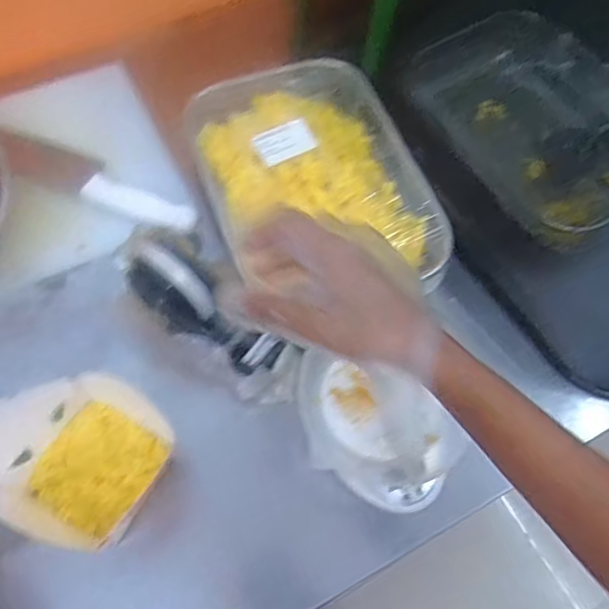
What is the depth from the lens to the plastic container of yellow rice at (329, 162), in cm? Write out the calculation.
Edges: (189, 101), (439, 282)
Physical span across the view ≈ 32.8 cm
Span in pixels = √((439 - 189)² + (282 - 101)²) = 309 px
Focal length ≈ 580 px
Depth = focal length · physical span / span in pixels = 580 · 32.8 / 309 = 61.6 cm
